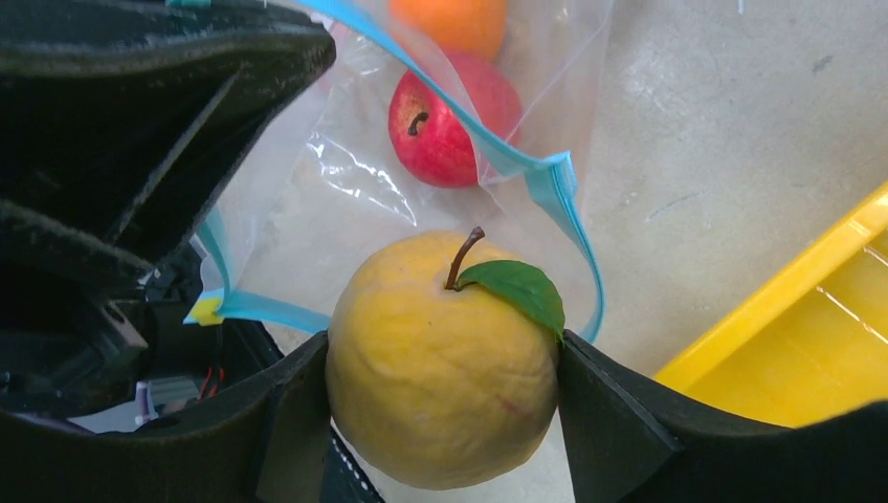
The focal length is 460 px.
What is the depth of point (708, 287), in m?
0.24
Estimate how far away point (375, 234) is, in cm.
34.2
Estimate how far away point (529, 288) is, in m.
0.12
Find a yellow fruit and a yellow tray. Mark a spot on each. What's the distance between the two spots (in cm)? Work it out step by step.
Yellow fruit: at (442, 361), depth ≈ 11.0 cm
Yellow tray: at (787, 366), depth ≈ 22.2 cm
Gap across the image ≈ 17.1 cm
Depth gap = 22.2 - 11.0 = 11.2 cm
Distance = √(gap across the image² + depth gap²) = √(17.1² + 11.2²) = 20.4 cm
